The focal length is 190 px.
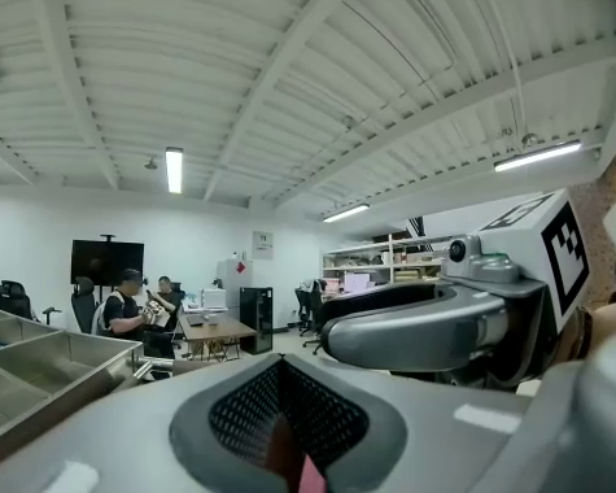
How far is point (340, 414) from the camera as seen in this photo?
0.061m

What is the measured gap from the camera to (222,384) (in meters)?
0.067

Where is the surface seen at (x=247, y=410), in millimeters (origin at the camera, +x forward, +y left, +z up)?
(68, 25, -72)

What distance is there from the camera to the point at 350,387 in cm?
6.7

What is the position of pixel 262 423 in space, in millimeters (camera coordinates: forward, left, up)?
(77, 20, -89)

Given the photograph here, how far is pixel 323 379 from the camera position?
0.074m

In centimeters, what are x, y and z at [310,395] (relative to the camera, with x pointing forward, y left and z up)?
(7.7, -0.3, -6.7)

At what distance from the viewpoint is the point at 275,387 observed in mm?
91

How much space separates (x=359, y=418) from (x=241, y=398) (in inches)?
1.86

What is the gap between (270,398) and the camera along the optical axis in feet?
0.282

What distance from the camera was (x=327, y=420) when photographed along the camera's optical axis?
66 mm

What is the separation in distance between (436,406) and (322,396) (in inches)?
1.71

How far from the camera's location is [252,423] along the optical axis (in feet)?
0.227

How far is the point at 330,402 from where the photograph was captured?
0.066 metres
